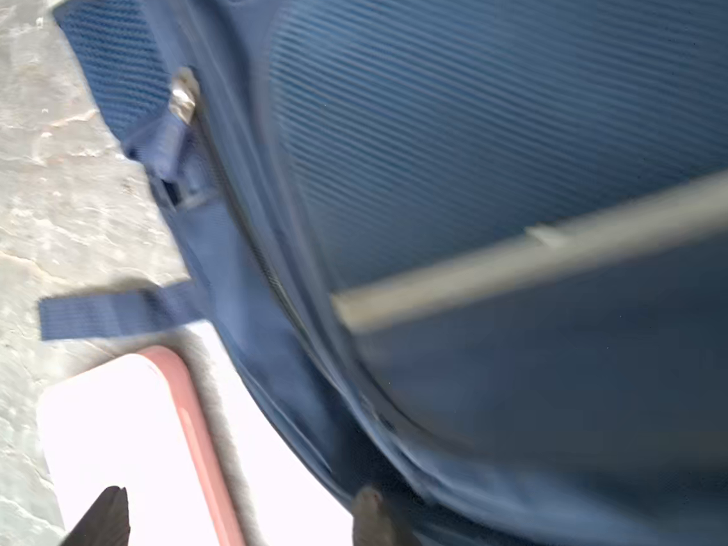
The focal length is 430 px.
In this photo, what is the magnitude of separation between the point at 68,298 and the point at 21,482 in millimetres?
124

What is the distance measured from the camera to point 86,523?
2.67 inches

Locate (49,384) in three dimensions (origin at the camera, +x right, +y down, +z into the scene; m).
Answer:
(-0.199, 0.068, 0.235)

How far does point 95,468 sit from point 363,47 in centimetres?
22.5

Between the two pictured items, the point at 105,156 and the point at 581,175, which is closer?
the point at 581,175

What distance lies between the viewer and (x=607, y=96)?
0.486ft

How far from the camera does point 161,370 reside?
7.80 inches

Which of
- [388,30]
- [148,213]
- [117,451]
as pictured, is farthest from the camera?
[148,213]

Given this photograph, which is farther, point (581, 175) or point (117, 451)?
point (117, 451)

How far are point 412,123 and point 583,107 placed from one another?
1.86 inches

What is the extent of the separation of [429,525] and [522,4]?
158mm

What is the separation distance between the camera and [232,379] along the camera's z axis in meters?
0.222

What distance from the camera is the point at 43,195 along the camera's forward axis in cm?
23.2

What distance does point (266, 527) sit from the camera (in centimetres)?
22.2

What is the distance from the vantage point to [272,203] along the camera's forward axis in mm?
150

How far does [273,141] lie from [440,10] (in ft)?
0.212

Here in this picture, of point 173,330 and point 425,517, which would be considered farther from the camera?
point 173,330

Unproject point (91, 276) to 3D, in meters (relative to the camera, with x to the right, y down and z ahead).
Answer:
(-0.165, 0.002, 0.230)

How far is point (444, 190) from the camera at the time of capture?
0.151m

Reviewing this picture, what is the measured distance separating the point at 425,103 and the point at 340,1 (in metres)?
0.044

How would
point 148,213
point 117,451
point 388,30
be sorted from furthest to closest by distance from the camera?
1. point 148,213
2. point 117,451
3. point 388,30

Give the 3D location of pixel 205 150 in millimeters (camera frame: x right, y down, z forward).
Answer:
(-57, -42, 146)

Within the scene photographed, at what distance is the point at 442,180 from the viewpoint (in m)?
0.151
